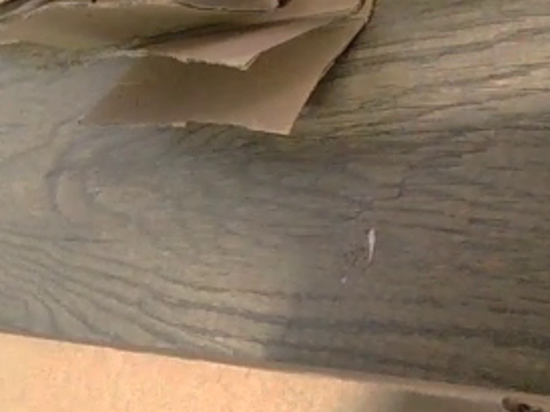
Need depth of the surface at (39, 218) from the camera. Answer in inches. Approximately 20.1 in.
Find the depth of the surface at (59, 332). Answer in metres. The depth is 0.457 m.
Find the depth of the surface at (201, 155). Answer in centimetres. 38.4 cm, roughly.
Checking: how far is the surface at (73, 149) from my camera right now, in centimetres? Roughly 49.6 cm from the viewpoint.
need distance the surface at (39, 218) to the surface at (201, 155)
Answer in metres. They're about 0.175 m apart.
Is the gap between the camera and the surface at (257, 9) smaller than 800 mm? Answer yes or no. Yes
